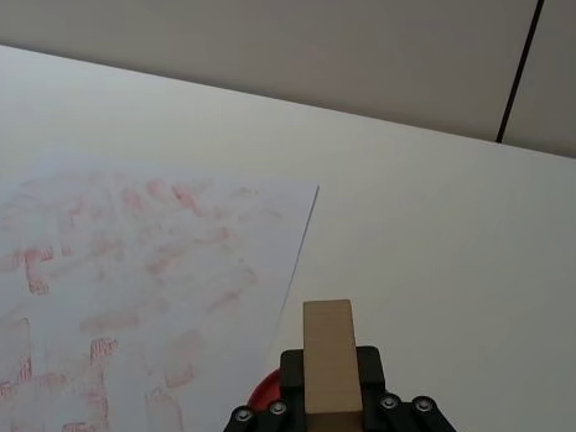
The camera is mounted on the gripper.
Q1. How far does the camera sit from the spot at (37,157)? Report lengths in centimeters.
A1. 37.0

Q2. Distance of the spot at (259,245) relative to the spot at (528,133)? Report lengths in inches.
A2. 9.9

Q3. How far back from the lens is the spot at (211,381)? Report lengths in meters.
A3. 0.225

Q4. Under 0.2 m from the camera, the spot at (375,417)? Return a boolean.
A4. true

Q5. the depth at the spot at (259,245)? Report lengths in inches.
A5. 11.8

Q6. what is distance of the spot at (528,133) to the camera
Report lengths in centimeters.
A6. 39.5

